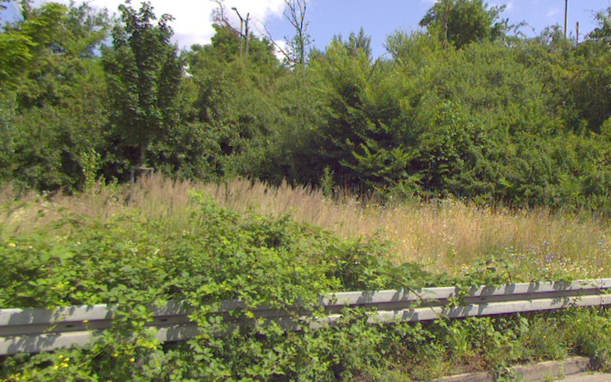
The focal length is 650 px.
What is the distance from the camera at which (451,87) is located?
82.7ft

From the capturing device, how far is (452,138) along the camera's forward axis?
68.5 feet

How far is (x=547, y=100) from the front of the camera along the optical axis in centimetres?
2486

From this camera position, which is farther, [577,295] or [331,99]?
[331,99]

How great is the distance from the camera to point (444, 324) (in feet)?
20.5

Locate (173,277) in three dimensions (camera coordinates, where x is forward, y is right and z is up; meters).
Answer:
(5.57, -1.09, -0.70)

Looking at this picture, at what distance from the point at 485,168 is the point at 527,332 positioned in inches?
557

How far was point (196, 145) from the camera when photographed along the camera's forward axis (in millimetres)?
22379

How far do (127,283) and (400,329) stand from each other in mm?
2519

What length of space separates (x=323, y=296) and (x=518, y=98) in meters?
22.0

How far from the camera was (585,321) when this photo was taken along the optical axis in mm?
7003

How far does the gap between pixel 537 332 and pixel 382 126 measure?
13848 millimetres

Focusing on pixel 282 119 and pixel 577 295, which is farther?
pixel 282 119

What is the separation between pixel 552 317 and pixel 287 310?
3416mm

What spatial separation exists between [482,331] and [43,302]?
4127 millimetres

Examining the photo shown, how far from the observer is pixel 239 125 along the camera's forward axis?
24.9m

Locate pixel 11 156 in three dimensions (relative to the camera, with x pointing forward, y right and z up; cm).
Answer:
(2499, -1062, 119)

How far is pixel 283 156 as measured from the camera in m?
21.6

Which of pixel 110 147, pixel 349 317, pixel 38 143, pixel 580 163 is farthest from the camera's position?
pixel 38 143

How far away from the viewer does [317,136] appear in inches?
872

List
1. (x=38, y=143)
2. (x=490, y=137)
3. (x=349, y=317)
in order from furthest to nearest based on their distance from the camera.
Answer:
(x=38, y=143) → (x=490, y=137) → (x=349, y=317)

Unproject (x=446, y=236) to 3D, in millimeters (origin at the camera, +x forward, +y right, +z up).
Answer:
(11500, 2563, -777)

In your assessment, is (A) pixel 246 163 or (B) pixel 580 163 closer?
(B) pixel 580 163
